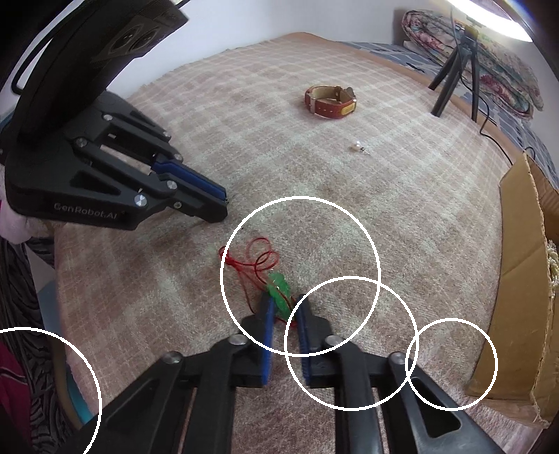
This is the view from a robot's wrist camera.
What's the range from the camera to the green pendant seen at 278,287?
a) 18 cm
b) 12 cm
b) 12 cm
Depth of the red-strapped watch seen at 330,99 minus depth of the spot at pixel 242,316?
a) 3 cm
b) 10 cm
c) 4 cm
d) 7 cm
b) 10 cm
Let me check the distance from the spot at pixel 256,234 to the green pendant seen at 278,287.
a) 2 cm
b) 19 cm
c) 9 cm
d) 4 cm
d) 4 cm
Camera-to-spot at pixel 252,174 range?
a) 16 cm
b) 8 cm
a) 16 cm
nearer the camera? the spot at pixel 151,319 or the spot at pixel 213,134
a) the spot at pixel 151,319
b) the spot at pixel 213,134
a) the spot at pixel 151,319
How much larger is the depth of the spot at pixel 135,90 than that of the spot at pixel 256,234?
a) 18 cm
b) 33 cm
a) 18 cm
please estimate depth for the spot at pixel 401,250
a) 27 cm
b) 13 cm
b) 13 cm
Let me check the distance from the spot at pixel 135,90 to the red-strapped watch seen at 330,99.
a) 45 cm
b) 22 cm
a) 45 cm
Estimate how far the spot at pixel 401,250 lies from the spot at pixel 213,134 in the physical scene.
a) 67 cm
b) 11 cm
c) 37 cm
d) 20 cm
d) 20 cm
